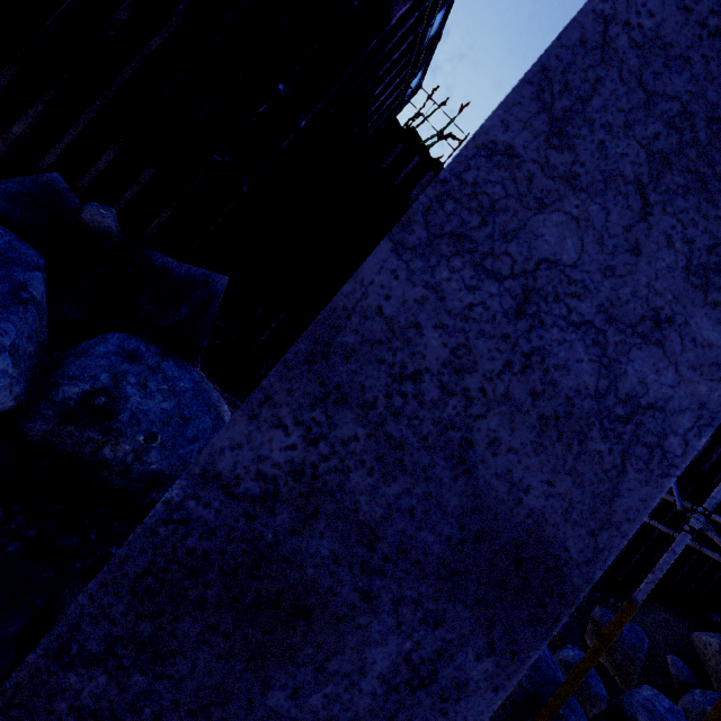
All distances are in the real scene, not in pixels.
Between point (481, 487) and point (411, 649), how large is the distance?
267mm

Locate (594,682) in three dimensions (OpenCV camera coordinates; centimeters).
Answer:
(354, 487, 545)

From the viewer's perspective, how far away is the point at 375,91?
688cm

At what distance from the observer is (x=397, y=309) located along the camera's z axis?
521 millimetres

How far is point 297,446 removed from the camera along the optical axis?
1.69 ft

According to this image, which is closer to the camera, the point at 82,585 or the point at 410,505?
the point at 410,505

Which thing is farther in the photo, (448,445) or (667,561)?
(667,561)

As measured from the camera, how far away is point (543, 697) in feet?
13.2

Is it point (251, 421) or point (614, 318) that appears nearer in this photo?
point (251, 421)

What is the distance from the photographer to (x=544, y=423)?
554 mm

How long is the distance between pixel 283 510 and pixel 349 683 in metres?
0.28

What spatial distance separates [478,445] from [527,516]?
0.46ft

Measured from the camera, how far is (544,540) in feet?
1.84

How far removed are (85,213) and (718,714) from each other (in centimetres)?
750

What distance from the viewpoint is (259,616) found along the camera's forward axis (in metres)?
0.52

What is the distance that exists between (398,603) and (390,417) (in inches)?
11.1

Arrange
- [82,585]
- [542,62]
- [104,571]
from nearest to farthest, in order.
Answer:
[104,571] < [542,62] < [82,585]

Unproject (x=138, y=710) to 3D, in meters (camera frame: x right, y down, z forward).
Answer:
(-0.31, 0.49, 0.50)

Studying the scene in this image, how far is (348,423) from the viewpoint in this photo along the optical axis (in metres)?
0.52

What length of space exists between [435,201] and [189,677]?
764 mm

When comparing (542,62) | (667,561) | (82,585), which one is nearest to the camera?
(542,62)

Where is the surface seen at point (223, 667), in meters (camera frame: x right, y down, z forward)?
(-0.20, 0.44, 0.52)

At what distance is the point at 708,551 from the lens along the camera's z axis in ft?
14.6
